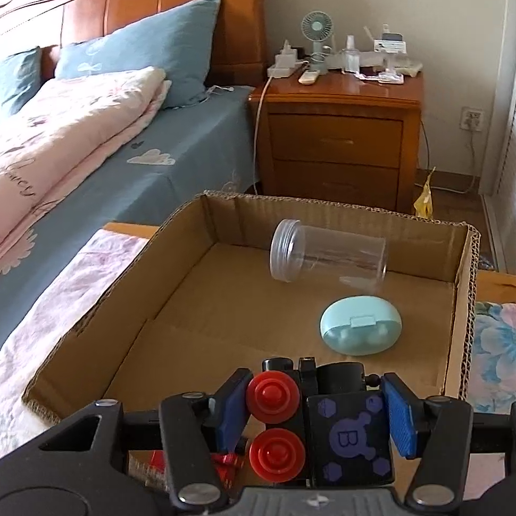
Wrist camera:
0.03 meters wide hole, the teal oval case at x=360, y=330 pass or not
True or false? false
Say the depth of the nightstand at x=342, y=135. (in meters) 1.019
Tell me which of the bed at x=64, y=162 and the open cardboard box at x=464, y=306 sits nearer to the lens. open cardboard box
